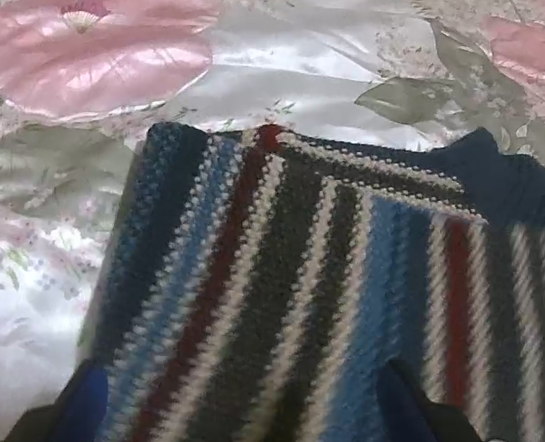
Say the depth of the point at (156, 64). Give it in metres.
0.247 metres
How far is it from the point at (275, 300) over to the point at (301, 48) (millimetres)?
184 millimetres
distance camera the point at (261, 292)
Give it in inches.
6.8 inches
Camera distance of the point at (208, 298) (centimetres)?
16.9 centimetres
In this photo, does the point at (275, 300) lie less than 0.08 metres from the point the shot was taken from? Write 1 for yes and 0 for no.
0
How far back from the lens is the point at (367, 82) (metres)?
0.268 metres
